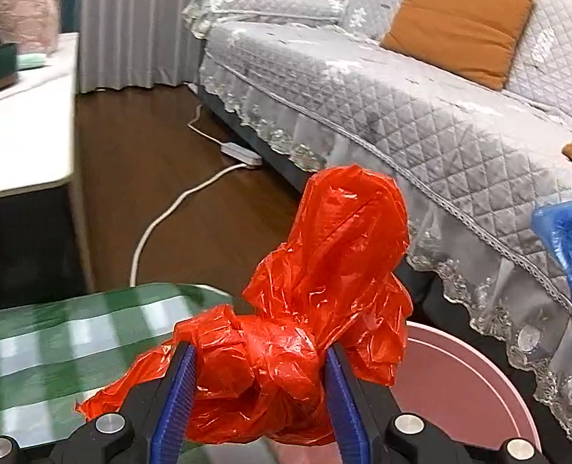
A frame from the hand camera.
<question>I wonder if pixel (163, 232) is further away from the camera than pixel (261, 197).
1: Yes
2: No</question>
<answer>2</answer>
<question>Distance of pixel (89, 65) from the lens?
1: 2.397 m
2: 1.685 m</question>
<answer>2</answer>
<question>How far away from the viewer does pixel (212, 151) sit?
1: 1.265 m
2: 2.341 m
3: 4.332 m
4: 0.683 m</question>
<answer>1</answer>
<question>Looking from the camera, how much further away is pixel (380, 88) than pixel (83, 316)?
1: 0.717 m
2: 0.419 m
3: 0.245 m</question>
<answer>2</answer>
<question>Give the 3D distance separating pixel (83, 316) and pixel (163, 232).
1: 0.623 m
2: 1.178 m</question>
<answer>1</answer>
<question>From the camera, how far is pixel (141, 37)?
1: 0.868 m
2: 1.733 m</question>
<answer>2</answer>
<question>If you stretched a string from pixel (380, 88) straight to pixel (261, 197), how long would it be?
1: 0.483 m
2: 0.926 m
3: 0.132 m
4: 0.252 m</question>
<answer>1</answer>
